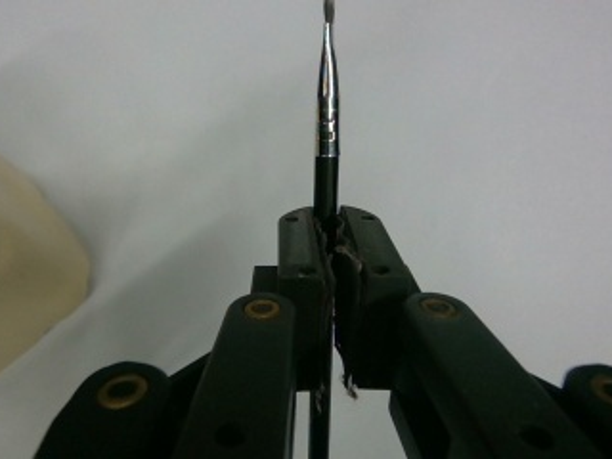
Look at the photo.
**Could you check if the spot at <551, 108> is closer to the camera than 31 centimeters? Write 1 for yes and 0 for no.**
1

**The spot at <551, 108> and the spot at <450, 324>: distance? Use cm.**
20.6

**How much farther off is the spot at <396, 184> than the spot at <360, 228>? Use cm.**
11.2

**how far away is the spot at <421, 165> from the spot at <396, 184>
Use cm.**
1.7

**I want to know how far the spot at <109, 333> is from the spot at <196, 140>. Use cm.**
10.0

